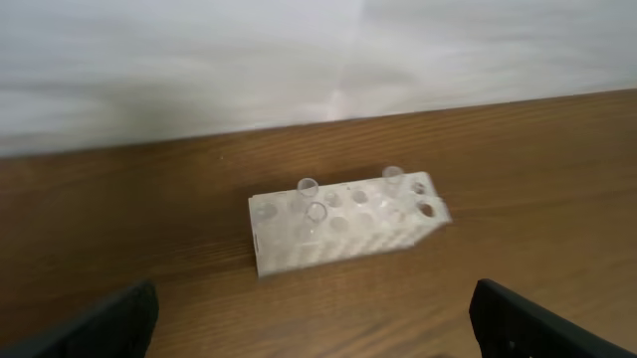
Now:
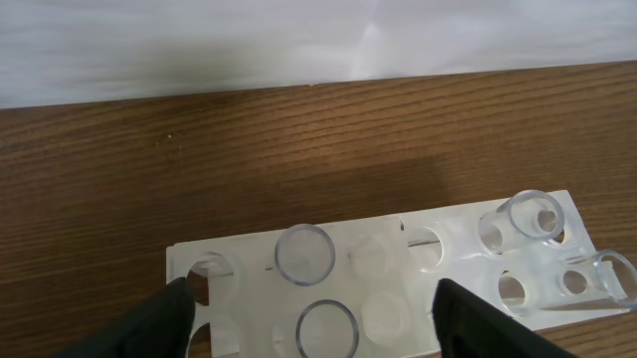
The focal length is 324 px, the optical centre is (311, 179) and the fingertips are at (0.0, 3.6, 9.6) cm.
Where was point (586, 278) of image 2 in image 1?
[432, 208]
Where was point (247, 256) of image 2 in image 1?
[282, 201]
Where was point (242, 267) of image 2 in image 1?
[280, 206]
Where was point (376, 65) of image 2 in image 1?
[342, 112]
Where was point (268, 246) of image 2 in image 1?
[290, 197]
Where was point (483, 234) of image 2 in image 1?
[386, 193]
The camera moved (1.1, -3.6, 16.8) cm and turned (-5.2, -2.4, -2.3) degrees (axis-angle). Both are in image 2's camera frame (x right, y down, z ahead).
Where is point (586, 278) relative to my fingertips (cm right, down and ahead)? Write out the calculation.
Same point in image 1: (432, 208)
Lens distortion: small
Without the rotation = (432, 208) rotated by (5.2, 2.4, 2.3) degrees = (446, 184)
Parallax in x = 446 - 586 = -140 px
Pixels from centre = 446 - 311 = 135 px
Depth = (focal length × move right - pixels from centre × move ahead) / parallax = (324 × 1.1 - 135 × 16.8) / (-140) = (356.4 - 2268) / (-140) = -1911.6 / (-140) = 13.7 cm
Right of the camera ≈ 11.8 cm
Down from the camera ≈ 4.2 cm
From the fingertips = (right, down, depth) - fingertips = (11.8, 4.2, 13.7) - (0.0, 3.6, 9.6) = (11.8, 0.6, 4.1) cm
Between the fingers? no
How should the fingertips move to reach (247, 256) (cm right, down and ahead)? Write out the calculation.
Same point in image 1: (282, 201)
Lens distortion: small
Without the rotation = (282, 201) rotated by (5.2, 2.4, 2.3) degrees = (295, 171)
Parallax in y = 171 - 256 = -85 px
Pixels from centre = 171 - 179 = -8 px
Depth = (focal length × move down - pixels from centre × move ahead) / parallax = (324 × (-3.6) - (-8) × 16.8) / (-85) = (-1166.4 - (-134.4)) / (-85) = -1032 / (-85) = 12.1 cm
Right of the camera = (x - centre x) × depth / focal length = (247 - 311) × 12.1 / 324 = -2.4 cm
Down from the camera = (y - centre y) × depth / focal length = (256 - 179) × 12.1 / 324 = 2.9 cm
From the fingertips = (right, down, depth) - fingertips = (-2.4, 2.9, 12.1) - (0.0, 3.6, 9.6) = (-2.4, -0.7, 2.5) cm
Between the fingers? no
